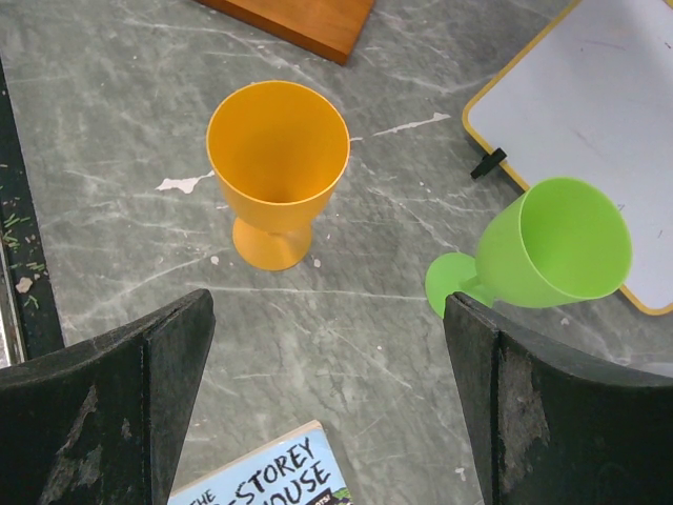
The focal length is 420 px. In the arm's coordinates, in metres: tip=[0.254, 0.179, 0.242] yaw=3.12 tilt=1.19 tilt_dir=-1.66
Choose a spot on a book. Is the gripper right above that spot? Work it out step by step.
Book: pixel (292, 470)
Spot straight below the gripper: (291, 345)
Error right in the picture ≈ 0.003 m
Error up in the picture ≈ -0.098 m
Picture right, in the arm's axes = (cos(yaw), sin(yaw)) = (cos(3.12), sin(3.12)) = (-1.000, 0.022)
Picture up, in the arm's axes = (-sin(yaw), cos(yaw)) = (-0.022, -1.000)
Move = error right · picture right + error up · picture up = 0.003 · (-1.000, 0.022) + (-0.098) · (-0.022, -1.000) = (-0.001, 0.098) m
New position = tip + move = (0.254, 0.179) + (-0.001, 0.098) = (0.253, 0.277) m
Distance to move = √((-0.001)² + 0.098²) = 0.098 m
Lined up (within 0.02 m)? 0.098 ≥ 0.02, so no
